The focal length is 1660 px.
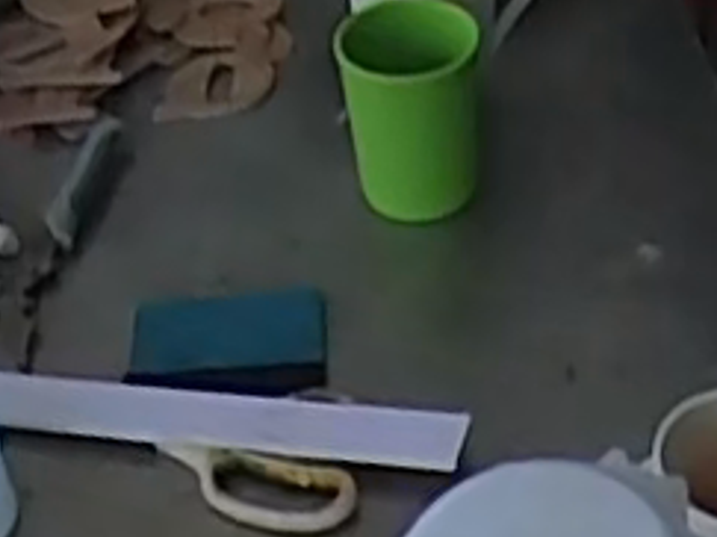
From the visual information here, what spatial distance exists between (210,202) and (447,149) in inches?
6.52

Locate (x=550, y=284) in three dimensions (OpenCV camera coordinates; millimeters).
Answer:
(100, 8, 858)

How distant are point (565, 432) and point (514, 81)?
245 millimetres

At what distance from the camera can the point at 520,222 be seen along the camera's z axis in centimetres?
89.0

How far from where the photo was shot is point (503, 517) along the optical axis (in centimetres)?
52.1

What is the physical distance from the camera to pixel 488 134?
92.9 cm

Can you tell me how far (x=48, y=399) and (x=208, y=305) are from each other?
9.8 cm

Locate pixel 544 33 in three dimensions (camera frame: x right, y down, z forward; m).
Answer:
(0.115, -0.145, 1.017)

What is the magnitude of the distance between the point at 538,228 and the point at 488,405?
0.112m

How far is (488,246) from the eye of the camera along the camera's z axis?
879mm

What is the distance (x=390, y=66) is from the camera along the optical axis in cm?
90.4

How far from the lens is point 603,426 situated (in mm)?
823

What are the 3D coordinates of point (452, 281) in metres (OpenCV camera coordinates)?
(0.050, 0.007, 0.865)

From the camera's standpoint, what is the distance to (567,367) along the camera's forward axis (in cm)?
81.7

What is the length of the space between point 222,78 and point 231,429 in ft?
1.065

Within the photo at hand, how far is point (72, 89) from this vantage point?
3.405ft

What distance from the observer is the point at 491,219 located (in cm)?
89.4
